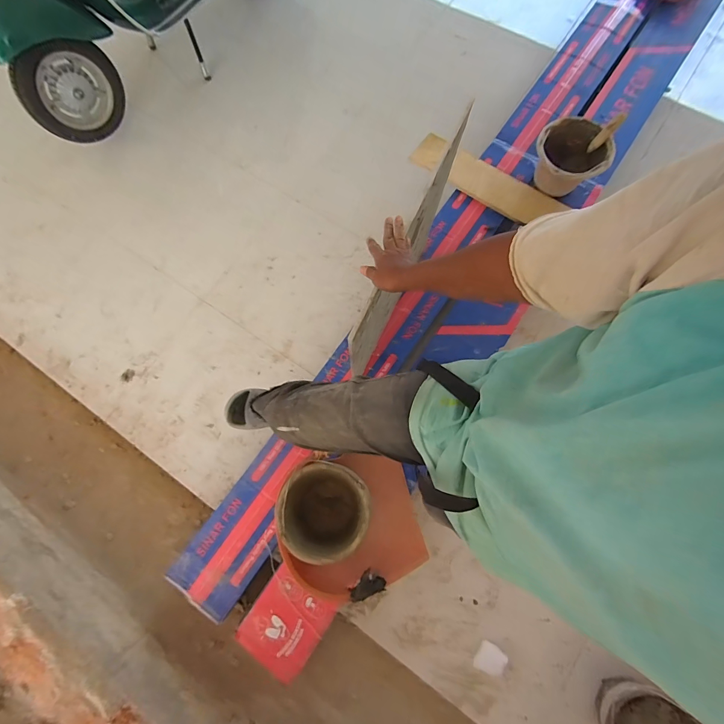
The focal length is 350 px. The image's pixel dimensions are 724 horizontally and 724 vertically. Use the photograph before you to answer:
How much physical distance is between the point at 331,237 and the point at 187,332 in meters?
0.721

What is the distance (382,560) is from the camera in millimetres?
1065

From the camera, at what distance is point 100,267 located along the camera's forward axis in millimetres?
1535

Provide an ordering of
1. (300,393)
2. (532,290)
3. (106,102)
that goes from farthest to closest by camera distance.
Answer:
1. (106,102)
2. (300,393)
3. (532,290)

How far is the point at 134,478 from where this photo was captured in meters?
1.315

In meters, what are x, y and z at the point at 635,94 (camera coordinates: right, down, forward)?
(1.116, -1.089, 1.419)

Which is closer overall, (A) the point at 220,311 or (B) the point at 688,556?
(B) the point at 688,556

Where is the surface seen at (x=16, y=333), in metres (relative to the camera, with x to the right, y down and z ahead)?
(-1.437, -0.119, 1.448)

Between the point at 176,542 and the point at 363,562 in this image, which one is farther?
the point at 176,542

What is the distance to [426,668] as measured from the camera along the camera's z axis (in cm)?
113.0

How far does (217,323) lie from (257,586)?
0.999 metres

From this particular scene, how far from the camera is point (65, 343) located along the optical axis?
1432 millimetres

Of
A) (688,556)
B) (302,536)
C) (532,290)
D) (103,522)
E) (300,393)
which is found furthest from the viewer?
(103,522)

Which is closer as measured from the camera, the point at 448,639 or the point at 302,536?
the point at 302,536

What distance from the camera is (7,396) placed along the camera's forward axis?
139.2cm

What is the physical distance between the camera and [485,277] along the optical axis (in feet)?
1.397

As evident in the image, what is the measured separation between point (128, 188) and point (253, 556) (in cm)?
174.6

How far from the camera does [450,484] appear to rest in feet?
1.636

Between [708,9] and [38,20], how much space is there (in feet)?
8.816

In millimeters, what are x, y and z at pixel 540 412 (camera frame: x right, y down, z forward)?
(142, 40, 276)

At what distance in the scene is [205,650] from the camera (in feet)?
3.817

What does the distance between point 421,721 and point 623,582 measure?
1.362 metres

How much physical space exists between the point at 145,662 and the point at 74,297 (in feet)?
4.546
